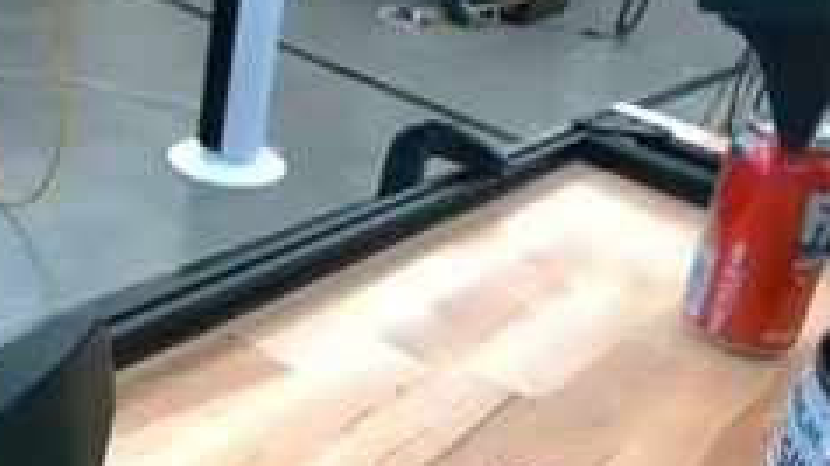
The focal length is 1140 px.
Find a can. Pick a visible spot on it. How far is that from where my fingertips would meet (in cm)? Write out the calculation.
Where the fingertips would meet: pixel (510, 370), depth ≈ 11.0 cm
Can: pixel (782, 190), depth ≈ 58.5 cm
Forward = object depth − fingertip depth = 58.5 − 11.0 = 47.5 cm
Right of the fingertips ≈ 18.4 cm
Down from the fingertips ≈ -0.9 cm
Distance = √(forward² + right² + down²) = √(47.5² + 18.4² + (-0.9)²) = 50.9 cm
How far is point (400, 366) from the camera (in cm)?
54.3
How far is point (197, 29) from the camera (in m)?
3.48
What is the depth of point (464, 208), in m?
0.73
